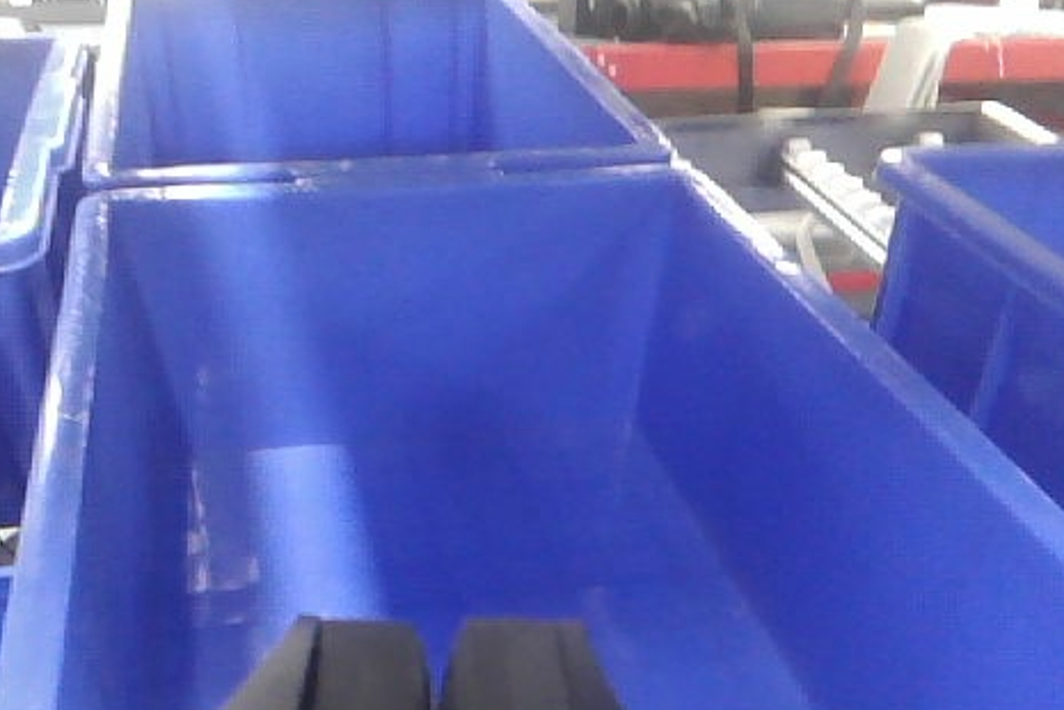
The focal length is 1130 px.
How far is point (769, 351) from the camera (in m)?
0.560
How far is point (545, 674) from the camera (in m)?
0.108
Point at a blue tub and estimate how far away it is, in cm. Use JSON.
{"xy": [229, 81], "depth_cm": 106.7}
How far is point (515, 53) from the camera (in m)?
0.968
